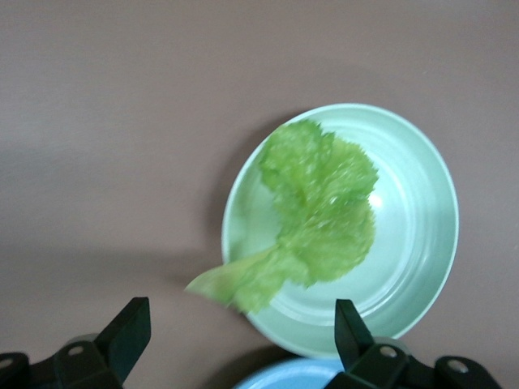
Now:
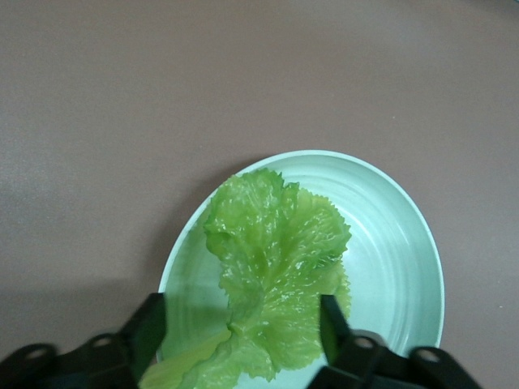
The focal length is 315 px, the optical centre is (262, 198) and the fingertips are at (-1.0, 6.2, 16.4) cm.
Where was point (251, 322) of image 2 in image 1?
[294, 240]
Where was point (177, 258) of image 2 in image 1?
[237, 190]
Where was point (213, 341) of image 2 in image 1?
[266, 250]
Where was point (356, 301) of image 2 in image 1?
[380, 233]
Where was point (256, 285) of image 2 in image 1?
[299, 212]
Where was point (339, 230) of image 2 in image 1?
[367, 172]
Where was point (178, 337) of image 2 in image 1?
[239, 248]
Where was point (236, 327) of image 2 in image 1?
[283, 242]
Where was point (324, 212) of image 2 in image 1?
[355, 157]
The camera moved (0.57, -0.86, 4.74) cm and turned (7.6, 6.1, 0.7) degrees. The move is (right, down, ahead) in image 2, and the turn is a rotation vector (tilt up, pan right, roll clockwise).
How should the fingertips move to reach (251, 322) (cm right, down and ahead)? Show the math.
Match in image 1: (294, 240)
Lens distortion: small
With the camera's turn undone = (294, 240) rotated by (-7.6, -6.1, -0.7) degrees = (261, 283)
Shift in y = 283 − 322 = -39 px
Pixels from centre = 283 − 198 = 85 px
Depth = (focal length × move down − pixels from centre × move ahead) / shift = (315 × (-0.86) − 85 × 4.74) / (-39) = (-270.9 − 402.9) / (-39) = -673.8 / (-39) = 17.3 cm
Right of the camera = (x − centre x) × depth / focal length = (251 − 262) × 17.3 / 315 = -0.6 cm
Down from the camera = (y − centre y) × depth / focal length = (322 − 198) × 17.3 / 315 = 6.8 cm
Offset = (right, down, depth) − fingertips = (-0.6, 6.8, 17.3) − (-1.0, 6.2, 16.4) = (0.4, 0.6, 0.9) cm
Between the fingers? maybe
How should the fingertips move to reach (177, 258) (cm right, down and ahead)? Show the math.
Match in image 1: (237, 190)
Lens distortion: small
With the camera's turn undone = (237, 190) rotated by (-7.6, -6.1, -0.7) degrees = (203, 233)
Shift in x = 203 − 177 = 26 px
Pixels from centre = 203 − 262 = -59 px
Depth = (focal length × move right − pixels from centre × move ahead) / shift = (315 × 0.57 − (-59) × 4.74) / 26 = (179.55 − (-279.66)) / 26 = 459.21 / 26 = 17.7 cm
Right of the camera = (x − centre x) × depth / focal length = (177 − 262) × 17.7 / 315 = -4.8 cm
Down from the camera = (y − centre y) × depth / focal length = (258 − 198) × 17.7 / 315 = 3.4 cm
Offset = (right, down, depth) − fingertips = (-4.8, 3.4, 17.7) − (-1.0, 6.2, 16.4) = (-3.8, -2.8, 1.3) cm
Between the fingers? no
